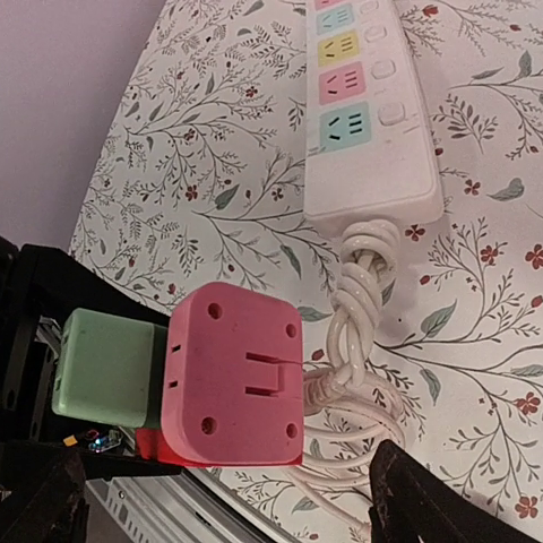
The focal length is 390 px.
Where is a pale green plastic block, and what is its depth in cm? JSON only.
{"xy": [111, 367], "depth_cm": 13.3}
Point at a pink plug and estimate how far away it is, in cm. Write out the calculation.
Location: (234, 373)
Endpoints: (231, 285), (231, 464)
Apparent size = 464 - 285 = 179 px
Real size ≈ 6.4 cm
Depth = focal length × real size / apparent size = 390 × 6.4 / 179 = 13.9 cm
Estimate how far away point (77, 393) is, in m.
0.123
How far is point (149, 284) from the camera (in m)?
0.430
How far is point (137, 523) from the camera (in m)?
0.388
